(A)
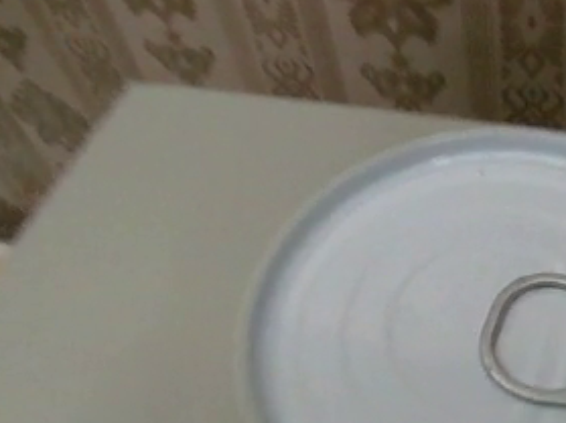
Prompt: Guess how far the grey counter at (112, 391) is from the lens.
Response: 19.9 centimetres.

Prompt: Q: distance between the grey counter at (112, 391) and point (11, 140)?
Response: 49.5 centimetres.

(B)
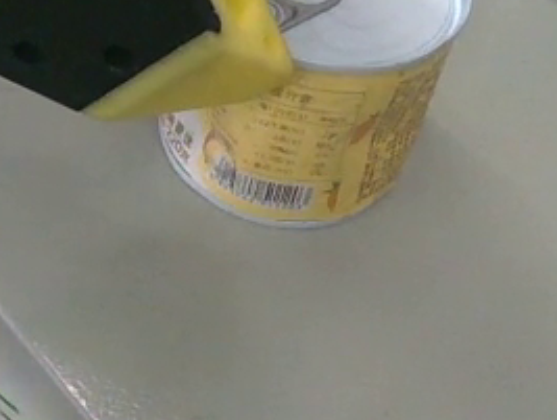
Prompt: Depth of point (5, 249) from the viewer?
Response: 20.9 centimetres.

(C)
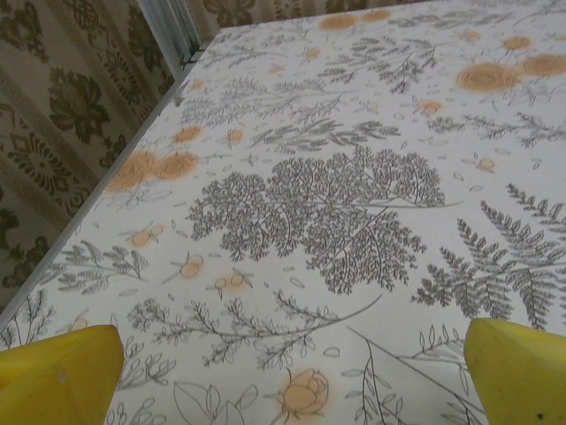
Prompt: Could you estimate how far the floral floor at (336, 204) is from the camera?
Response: 20.5 centimetres.

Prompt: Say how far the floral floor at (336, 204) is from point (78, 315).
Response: 16.0 centimetres.

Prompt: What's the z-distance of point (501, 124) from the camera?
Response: 21.9 centimetres.

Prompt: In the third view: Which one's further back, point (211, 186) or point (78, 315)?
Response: Point (211, 186).

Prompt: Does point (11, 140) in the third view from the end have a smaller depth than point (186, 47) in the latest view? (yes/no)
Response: No.

